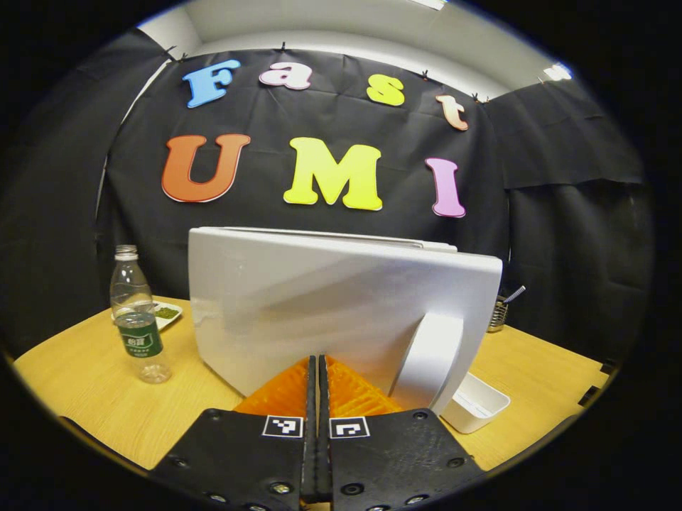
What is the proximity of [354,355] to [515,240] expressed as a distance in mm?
1046

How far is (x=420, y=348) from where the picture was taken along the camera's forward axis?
0.10m

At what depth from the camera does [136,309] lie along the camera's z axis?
0.19 metres

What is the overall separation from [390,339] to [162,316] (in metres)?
0.52

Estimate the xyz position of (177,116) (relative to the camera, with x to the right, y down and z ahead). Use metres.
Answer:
(-0.601, -0.609, 0.523)

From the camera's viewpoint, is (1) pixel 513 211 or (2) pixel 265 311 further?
(1) pixel 513 211

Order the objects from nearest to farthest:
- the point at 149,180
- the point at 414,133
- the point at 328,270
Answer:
1. the point at 328,270
2. the point at 149,180
3. the point at 414,133

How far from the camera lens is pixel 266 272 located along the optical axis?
17.4cm

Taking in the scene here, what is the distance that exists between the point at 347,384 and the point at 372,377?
0.04 meters

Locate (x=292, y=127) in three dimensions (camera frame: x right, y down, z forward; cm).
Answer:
(-16.5, -52.6, 68.3)

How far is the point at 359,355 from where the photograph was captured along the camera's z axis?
0.455 feet

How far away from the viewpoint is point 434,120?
791 millimetres

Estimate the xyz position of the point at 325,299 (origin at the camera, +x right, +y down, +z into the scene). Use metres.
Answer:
(-0.010, 0.033, 0.149)

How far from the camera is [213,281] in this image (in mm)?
218

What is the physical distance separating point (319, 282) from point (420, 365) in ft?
0.29

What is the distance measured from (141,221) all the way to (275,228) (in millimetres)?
475

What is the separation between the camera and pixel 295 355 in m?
0.16

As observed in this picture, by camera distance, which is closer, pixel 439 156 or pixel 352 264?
pixel 352 264

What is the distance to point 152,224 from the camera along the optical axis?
53.7 centimetres

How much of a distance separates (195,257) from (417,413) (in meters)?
0.28

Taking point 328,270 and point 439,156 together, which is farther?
point 439,156

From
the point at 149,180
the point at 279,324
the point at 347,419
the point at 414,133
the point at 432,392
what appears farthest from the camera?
the point at 414,133

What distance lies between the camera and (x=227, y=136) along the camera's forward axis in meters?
0.61
